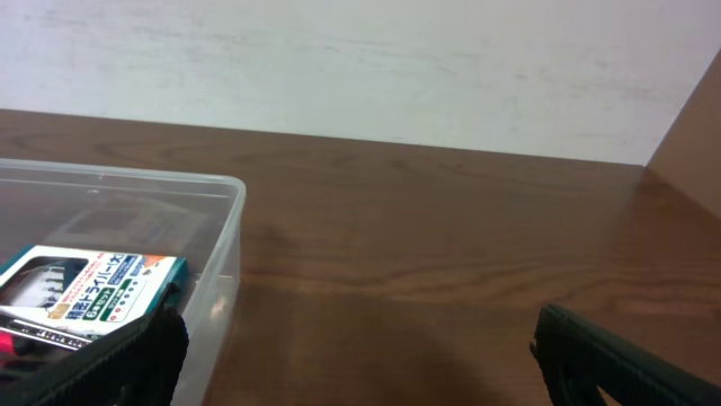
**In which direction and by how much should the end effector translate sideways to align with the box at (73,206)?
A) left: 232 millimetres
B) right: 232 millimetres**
A

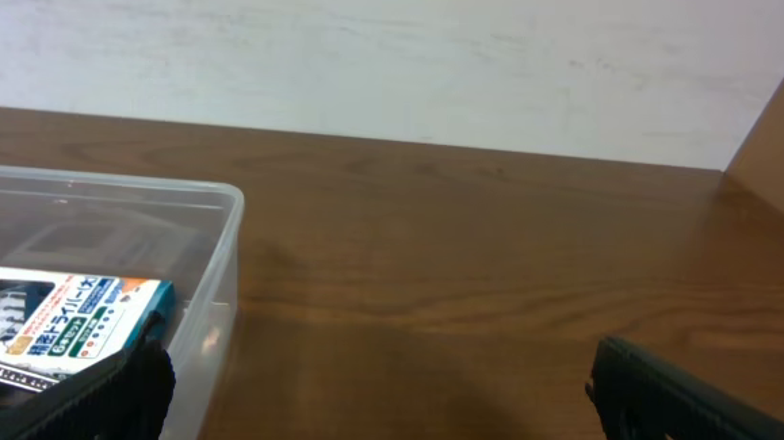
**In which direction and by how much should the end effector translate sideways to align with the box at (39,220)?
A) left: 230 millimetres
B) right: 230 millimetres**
A

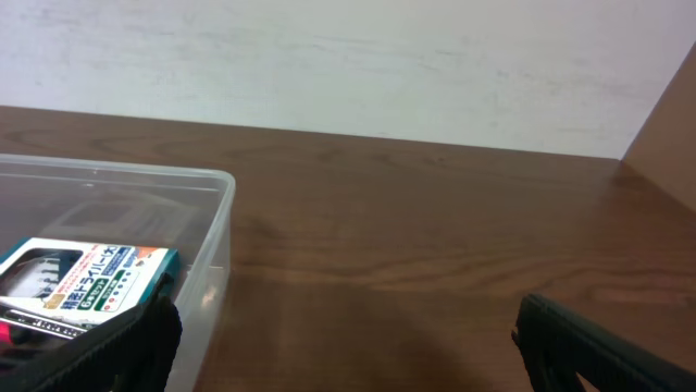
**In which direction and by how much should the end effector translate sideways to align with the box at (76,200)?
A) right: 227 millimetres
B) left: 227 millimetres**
B

